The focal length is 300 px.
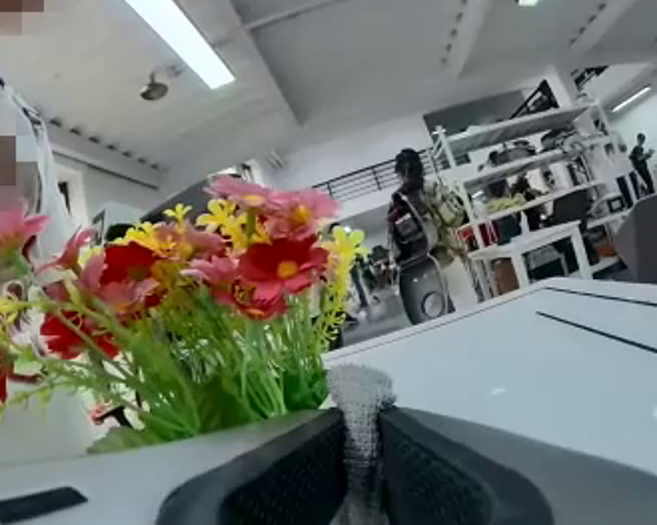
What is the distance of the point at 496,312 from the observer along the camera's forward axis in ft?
1.395

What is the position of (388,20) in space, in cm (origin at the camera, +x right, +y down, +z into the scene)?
(49.2, -221.2, 227.4)

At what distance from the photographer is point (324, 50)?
2.520 m

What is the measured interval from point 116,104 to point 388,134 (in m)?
4.159

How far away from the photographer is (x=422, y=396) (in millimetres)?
268

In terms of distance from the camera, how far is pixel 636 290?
258 mm

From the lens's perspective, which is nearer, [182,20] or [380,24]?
[182,20]

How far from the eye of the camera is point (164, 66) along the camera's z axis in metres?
2.098

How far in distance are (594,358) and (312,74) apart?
11.057 feet

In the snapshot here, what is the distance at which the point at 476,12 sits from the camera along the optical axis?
208.5 centimetres

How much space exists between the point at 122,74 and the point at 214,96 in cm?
90.9

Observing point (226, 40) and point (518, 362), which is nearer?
point (518, 362)

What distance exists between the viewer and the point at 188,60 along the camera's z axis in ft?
5.709

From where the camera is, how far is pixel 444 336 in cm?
42.0

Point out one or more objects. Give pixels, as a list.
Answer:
- flowers (194, 274)

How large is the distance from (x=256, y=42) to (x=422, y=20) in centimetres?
156.4

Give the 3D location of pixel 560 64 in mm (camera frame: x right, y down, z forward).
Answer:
(3004, -2672, 2874)

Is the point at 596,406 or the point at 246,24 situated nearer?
the point at 596,406
